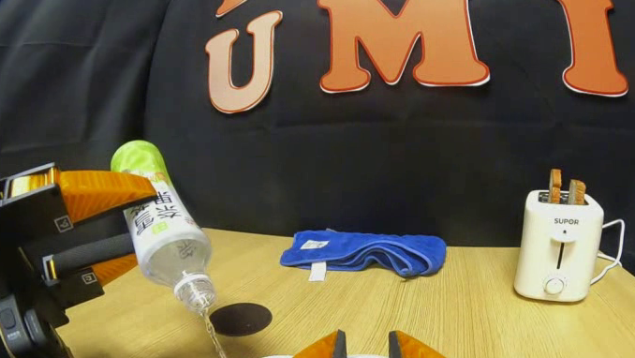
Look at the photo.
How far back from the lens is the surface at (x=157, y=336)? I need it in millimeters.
Estimated at 323 mm.
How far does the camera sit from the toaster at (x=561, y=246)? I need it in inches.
Looks like 10 in.
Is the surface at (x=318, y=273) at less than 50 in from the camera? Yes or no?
Yes
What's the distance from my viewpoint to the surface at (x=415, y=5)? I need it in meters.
It's 0.49 m away.
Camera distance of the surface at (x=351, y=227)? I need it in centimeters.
The depth is 66 cm.
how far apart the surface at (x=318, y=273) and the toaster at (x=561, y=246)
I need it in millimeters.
Somewhere around 410 mm.
